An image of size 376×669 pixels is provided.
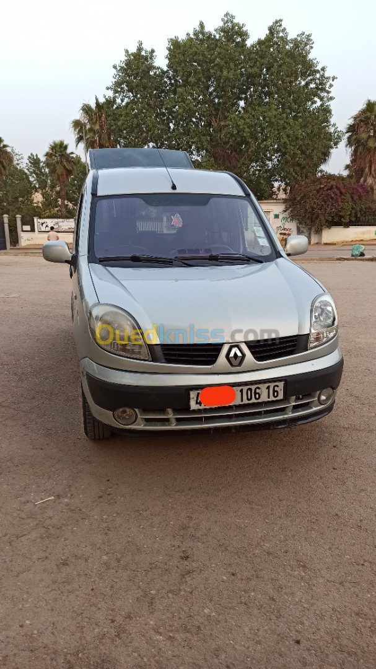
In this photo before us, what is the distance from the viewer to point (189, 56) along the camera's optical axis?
35.1 m

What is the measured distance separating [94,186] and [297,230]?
35738 millimetres

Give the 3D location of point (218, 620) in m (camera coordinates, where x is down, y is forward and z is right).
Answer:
(1.09, 1.93, 0.12)

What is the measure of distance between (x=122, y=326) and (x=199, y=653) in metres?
1.63

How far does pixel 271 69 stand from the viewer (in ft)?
116

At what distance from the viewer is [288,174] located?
36.8 m

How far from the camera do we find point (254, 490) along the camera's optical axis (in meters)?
2.86

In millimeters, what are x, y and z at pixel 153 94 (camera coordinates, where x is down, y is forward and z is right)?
(-17395, 36625, -2469)

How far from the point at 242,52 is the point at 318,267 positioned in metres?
25.5

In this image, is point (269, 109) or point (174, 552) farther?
point (269, 109)

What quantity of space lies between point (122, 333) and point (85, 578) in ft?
4.09

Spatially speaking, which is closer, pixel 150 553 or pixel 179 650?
pixel 179 650

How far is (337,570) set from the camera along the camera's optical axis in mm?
2193

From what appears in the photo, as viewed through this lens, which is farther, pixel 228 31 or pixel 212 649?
pixel 228 31

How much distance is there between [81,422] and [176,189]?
2.07 metres

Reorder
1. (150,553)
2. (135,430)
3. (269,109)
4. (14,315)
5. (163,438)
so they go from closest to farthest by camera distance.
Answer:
(150,553) → (135,430) → (163,438) → (14,315) → (269,109)

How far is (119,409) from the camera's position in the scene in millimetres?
2803

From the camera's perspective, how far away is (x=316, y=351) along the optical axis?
117 inches

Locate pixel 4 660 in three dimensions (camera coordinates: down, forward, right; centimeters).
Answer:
(114, 177, -64)

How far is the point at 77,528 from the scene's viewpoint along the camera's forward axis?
252cm

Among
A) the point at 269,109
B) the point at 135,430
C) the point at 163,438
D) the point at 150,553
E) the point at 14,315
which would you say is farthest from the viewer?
the point at 269,109

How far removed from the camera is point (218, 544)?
2.39 m

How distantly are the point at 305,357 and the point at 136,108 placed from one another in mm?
37056
